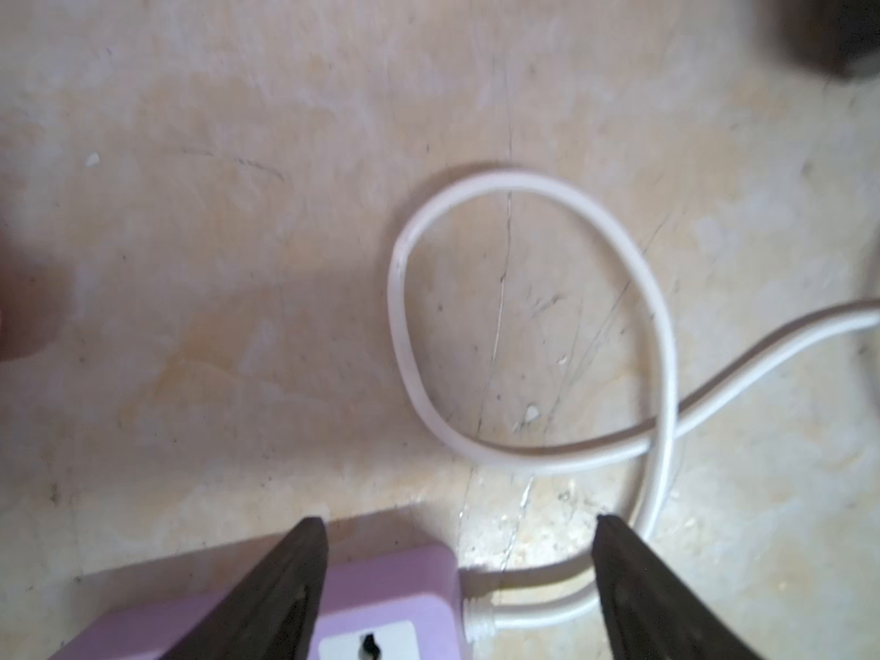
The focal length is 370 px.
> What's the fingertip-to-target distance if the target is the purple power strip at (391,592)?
I estimate 6.3cm.
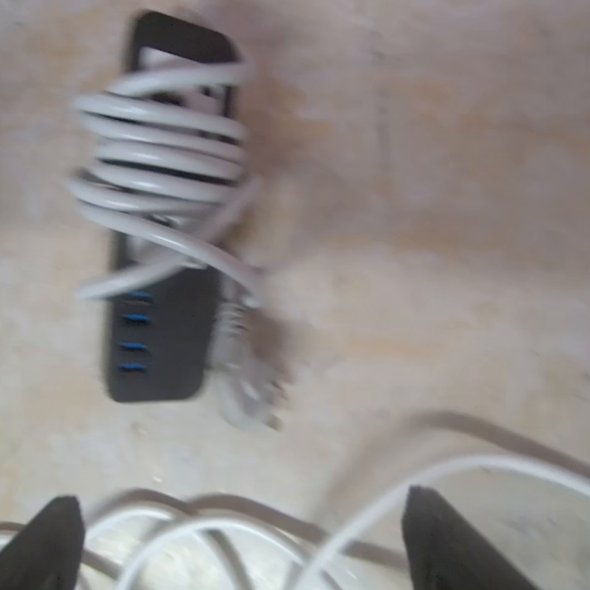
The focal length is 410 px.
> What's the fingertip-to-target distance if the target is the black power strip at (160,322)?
I estimate 11.2cm.
